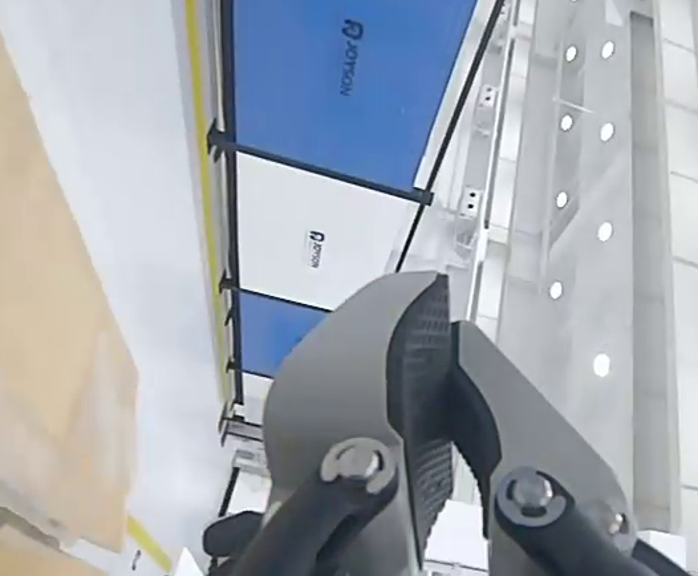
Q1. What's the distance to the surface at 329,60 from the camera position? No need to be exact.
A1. Roughly 107 inches.

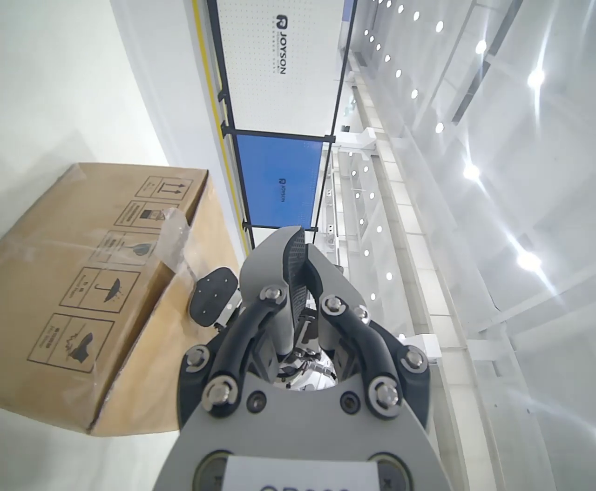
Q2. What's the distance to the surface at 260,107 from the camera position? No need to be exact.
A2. Roughly 81 inches.

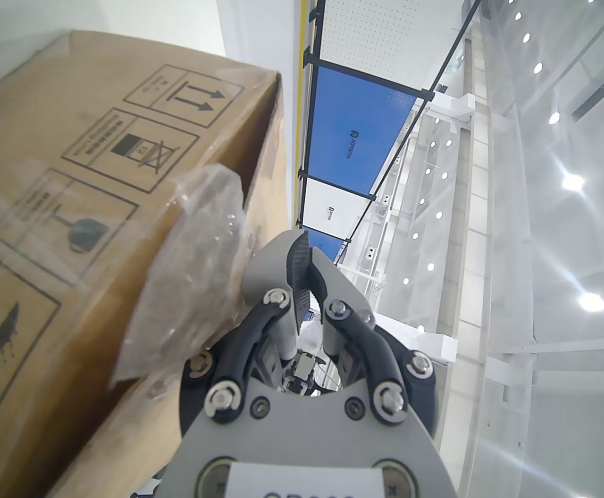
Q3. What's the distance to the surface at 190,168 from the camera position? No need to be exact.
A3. Roughly 3 inches.

